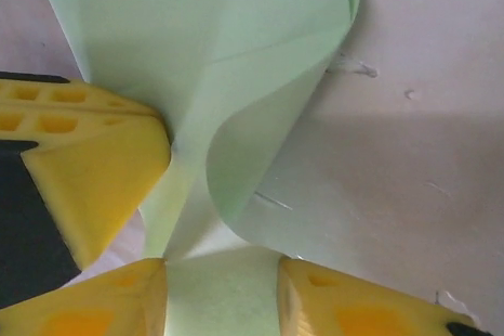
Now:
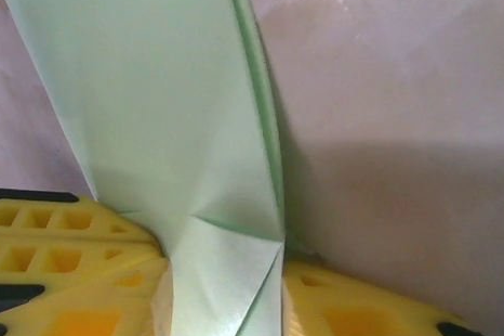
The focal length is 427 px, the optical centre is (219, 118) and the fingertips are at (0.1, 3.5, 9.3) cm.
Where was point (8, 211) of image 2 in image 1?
out of view
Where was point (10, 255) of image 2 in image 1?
out of view
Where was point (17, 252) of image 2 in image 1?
[3, 115]
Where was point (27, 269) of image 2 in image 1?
[16, 129]
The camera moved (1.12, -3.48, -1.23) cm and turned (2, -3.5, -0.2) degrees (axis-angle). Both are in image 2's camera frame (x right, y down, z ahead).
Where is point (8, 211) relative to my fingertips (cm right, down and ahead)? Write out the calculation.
Match in image 1: out of view, so can't triangulate
Depth: about 13.9 cm
Right of the camera: about -7.0 cm
Down from the camera: about 3.1 cm
Offset = (right, down, depth) - fingertips = (-7.0, 3.1, 13.9) - (0.1, 3.5, 9.3) = (-7.1, -0.4, 4.6) cm
If I closed now, would that point be between the fingertips? no
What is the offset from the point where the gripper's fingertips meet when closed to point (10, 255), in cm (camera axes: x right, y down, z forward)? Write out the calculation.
Match in image 1: out of view, so can't triangulate
Depth: about 12.0 cm
Right of the camera = (x - centre x) * depth / focal length = (10 - 219) * 12.0 / 427 = -5.9 cm
Down from the camera = (y - centre y) * depth / focal length = (255 - 118) * 12.0 / 427 = 3.9 cm
Offset = (right, down, depth) - fingertips = (-5.9, 3.9, 12.0) - (0.1, 3.5, 9.3) = (-6.0, 0.4, 2.7) cm
If I closed now, would that point be between the fingertips? no
